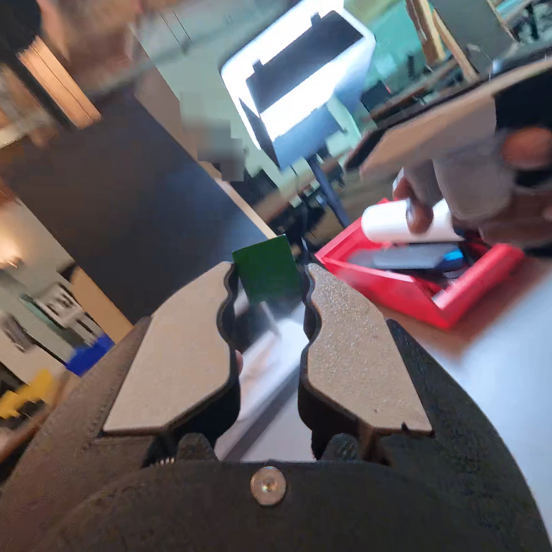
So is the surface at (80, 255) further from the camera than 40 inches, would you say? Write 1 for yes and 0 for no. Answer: 0
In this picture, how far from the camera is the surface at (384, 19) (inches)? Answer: 190.2 inches.
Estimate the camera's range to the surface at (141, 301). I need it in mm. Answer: 489 millimetres.
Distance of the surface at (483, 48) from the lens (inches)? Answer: 33.8 inches.
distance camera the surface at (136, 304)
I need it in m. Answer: 0.486 metres.
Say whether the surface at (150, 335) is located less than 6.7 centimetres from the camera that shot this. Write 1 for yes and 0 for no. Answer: 0
